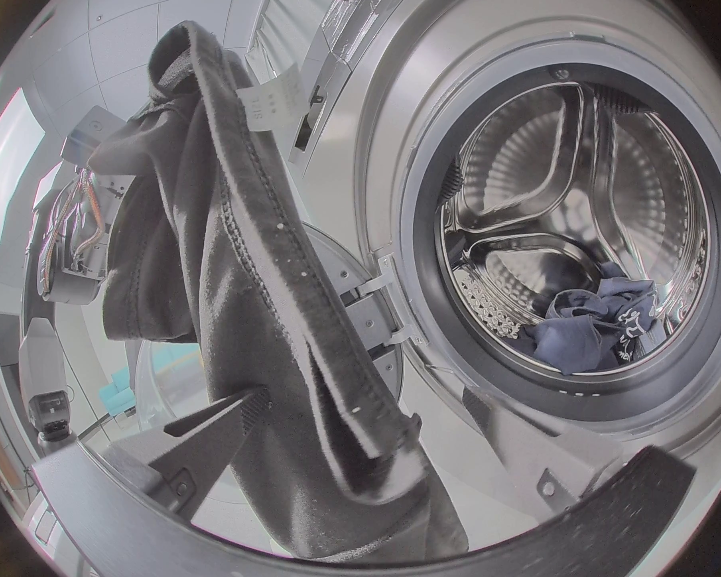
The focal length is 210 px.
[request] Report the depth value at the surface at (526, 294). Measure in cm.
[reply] 39.2cm
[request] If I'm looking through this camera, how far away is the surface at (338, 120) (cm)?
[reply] 20.2cm
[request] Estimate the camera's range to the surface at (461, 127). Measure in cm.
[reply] 12.7cm
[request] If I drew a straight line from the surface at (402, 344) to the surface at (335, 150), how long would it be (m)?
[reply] 0.284m
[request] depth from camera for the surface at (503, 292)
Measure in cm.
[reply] 42.6cm
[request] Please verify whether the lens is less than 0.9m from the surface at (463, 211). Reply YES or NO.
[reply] YES
